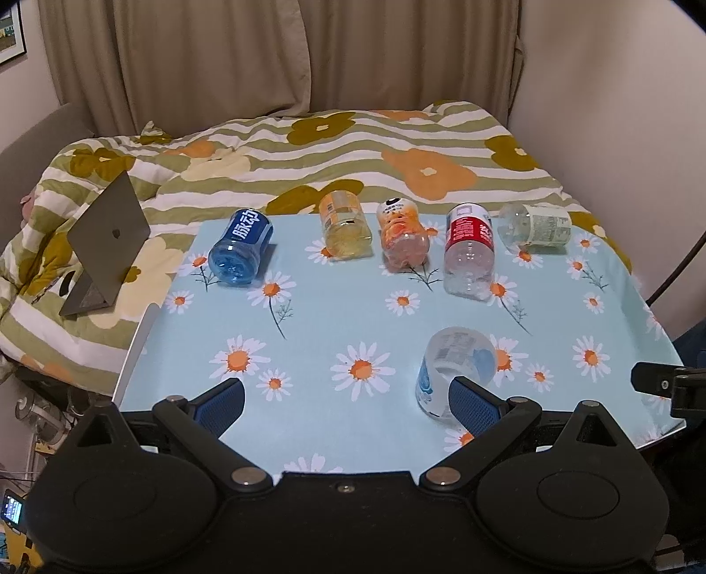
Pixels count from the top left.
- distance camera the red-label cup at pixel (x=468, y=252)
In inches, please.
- Around 14.3 in.
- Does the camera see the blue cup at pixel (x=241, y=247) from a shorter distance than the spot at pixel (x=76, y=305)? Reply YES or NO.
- YES.
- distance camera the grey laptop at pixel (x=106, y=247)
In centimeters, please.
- Around 60.6 cm.
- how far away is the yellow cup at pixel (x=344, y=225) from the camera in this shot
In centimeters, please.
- Around 39.4 cm.
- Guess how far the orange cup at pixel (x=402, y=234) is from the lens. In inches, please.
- Around 15.0 in.
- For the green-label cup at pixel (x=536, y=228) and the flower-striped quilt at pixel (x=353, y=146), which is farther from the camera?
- The flower-striped quilt.
